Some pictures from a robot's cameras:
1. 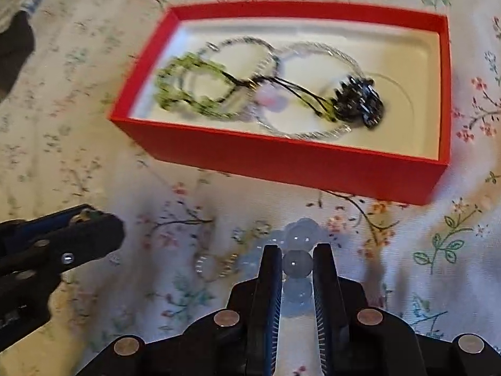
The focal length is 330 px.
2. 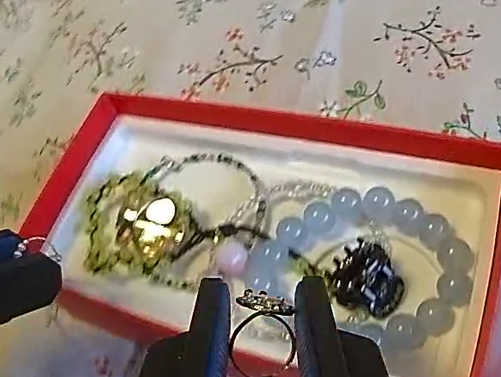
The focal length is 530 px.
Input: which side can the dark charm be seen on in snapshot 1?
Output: right
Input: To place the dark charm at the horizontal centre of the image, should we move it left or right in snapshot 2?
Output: left
